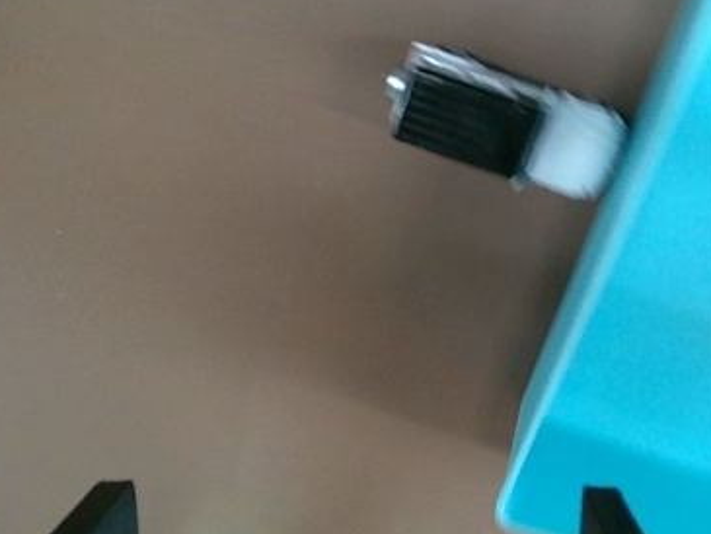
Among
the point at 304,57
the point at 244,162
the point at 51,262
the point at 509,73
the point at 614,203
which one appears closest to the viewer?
the point at 614,203

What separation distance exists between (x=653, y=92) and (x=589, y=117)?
0.035 meters

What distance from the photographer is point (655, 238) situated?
0.441m

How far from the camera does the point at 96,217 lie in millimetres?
525

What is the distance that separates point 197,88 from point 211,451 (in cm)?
27.8

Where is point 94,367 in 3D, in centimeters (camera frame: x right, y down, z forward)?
(-19.3, 7.4, 58.2)

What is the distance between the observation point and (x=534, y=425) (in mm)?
401

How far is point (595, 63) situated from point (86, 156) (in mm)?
329

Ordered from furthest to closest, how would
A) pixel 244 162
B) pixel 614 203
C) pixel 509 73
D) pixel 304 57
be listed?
pixel 244 162
pixel 304 57
pixel 509 73
pixel 614 203

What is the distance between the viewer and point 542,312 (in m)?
0.477

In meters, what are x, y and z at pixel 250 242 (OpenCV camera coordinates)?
(-0.069, -0.017, 0.506)

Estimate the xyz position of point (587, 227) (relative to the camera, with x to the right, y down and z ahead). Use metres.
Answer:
(0.141, -0.024, 0.448)

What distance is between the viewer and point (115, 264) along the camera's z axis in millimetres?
538

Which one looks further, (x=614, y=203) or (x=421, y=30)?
(x=421, y=30)

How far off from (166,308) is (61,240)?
3.40 inches

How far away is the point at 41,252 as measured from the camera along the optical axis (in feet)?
1.801

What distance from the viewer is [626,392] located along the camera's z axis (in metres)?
0.487

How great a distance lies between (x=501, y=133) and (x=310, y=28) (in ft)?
0.434

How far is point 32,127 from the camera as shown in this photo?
508 mm

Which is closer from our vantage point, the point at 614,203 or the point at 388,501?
the point at 614,203

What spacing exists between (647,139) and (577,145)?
62 millimetres

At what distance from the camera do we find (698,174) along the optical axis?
0.419 m

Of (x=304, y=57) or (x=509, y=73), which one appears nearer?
(x=509, y=73)
